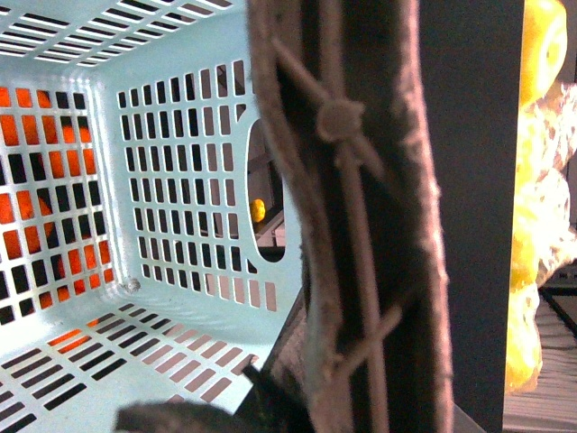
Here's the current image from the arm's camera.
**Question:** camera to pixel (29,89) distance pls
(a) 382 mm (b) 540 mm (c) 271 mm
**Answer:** c

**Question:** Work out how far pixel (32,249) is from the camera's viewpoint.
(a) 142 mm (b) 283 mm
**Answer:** b

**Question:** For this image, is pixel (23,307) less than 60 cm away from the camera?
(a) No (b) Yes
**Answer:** b

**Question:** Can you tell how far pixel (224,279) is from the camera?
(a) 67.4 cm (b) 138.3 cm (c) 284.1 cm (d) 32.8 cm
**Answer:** d

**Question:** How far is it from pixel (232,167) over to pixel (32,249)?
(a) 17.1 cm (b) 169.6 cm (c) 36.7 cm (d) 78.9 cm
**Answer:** a

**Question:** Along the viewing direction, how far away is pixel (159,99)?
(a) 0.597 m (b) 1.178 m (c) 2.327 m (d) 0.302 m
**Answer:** d

